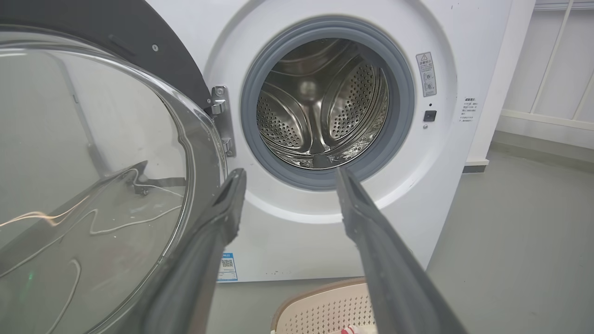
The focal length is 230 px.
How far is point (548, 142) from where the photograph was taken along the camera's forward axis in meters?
1.349

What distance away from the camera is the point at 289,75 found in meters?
0.759

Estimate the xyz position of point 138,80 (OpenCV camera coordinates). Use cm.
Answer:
(-16.5, -8.3, 23.7)

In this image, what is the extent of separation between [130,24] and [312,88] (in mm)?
608

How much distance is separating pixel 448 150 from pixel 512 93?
1497 millimetres

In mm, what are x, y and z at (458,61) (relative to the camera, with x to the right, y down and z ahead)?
(287, -173, 391)

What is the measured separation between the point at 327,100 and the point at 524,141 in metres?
1.457

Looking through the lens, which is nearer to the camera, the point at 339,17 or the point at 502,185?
the point at 339,17

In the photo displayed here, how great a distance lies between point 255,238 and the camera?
1.810 ft

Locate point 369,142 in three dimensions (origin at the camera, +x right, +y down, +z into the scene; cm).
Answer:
(17.2, -4.1, 52.6)

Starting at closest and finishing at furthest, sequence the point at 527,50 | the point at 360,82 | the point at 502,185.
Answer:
the point at 360,82 < the point at 502,185 < the point at 527,50

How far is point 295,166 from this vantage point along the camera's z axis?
0.536 metres

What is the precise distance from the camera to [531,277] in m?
0.626

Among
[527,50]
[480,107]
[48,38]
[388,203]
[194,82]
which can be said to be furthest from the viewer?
[527,50]

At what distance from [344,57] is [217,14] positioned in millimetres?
483

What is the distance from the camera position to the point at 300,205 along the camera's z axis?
53.3 centimetres

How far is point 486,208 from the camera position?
91.2 cm

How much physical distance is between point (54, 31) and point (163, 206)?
0.221m

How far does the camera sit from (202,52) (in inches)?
14.94

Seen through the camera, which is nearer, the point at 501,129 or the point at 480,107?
the point at 480,107

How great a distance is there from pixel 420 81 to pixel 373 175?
0.209 m

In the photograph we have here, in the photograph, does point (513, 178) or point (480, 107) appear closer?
point (480, 107)

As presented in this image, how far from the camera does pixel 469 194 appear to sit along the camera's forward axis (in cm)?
100.9
